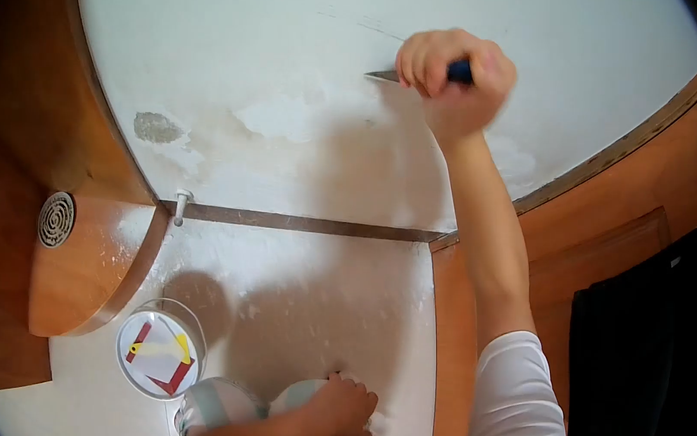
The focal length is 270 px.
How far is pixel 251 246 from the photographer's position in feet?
2.114

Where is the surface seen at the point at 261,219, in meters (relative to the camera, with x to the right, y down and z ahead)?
(-0.216, 0.005, 0.635)

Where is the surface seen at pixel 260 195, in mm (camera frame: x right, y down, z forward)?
(-179, -46, 516)

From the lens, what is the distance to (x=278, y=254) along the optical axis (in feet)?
2.164

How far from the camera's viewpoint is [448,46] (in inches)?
4.58

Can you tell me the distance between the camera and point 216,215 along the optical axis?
0.600 metres

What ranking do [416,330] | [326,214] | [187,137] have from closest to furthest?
[187,137] < [326,214] < [416,330]

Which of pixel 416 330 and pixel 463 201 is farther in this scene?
pixel 416 330

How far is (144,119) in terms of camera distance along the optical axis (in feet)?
0.859

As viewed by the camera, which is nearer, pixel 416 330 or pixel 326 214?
pixel 326 214

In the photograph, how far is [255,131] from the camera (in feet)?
1.067

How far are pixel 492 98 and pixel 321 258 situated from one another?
632mm

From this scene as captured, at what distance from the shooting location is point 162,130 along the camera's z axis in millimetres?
290

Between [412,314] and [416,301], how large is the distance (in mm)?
43

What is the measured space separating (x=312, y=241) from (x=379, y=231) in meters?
0.184

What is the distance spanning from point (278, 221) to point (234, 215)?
111 millimetres

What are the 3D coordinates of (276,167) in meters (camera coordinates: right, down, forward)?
(-0.118, -0.083, 0.420)

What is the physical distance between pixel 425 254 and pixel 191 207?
2.309 feet

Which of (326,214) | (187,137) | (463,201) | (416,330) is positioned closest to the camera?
(463,201)

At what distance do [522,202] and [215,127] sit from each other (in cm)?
63.2

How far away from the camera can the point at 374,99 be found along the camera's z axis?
282mm

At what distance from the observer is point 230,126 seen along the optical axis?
0.303 meters

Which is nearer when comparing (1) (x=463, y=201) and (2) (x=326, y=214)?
(1) (x=463, y=201)
